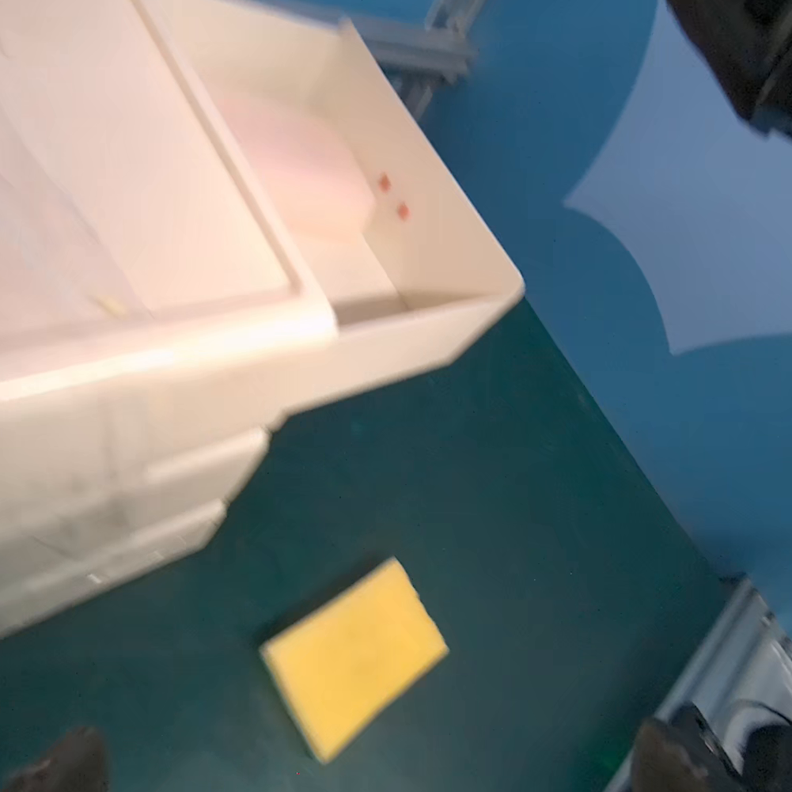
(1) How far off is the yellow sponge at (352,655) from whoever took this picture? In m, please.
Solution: 0.335 m.
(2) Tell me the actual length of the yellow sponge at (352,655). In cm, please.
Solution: 11.0 cm.
